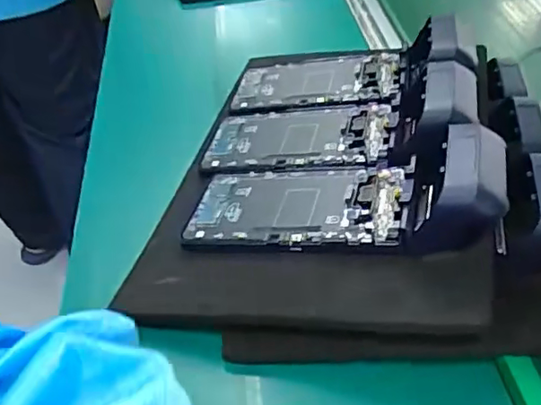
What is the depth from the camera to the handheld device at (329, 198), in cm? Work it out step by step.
Edges: (184, 243), (507, 175)
True size across the view ≈ 23.0 cm
Size in the image = √((507 - 184)² + (243 - 175)²) = 330 px
Focal length ≈ 570 px
Distance from the camera = focal length · true size / size in the image = 570 · 23.0 / 330 = 39.7 cm
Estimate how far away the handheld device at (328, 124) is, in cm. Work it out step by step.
Edges: (200, 167), (475, 94)
True size across the view ≈ 22.5 cm
Size in the image = √((475 - 200)² + (167 - 94)²) = 285 px
Distance from the camera = focal length · true size / size in the image = 570 · 22.5 / 285 = 45.0 cm
